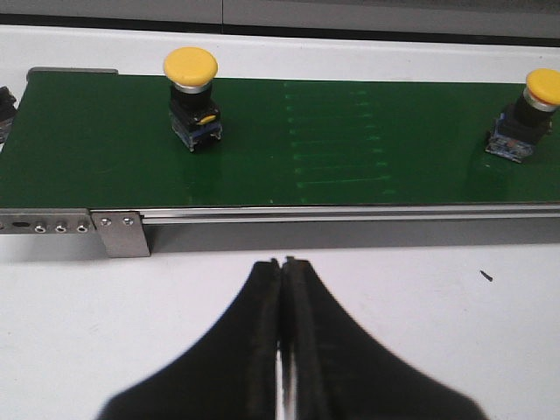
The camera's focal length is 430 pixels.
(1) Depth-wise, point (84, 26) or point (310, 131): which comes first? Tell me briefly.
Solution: Point (310, 131) is in front.
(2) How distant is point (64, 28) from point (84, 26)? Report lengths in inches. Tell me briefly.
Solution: It's about 0.9 in.
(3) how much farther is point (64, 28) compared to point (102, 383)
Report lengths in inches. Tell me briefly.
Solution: The gap is 8.7 in.
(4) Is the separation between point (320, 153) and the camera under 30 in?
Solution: yes
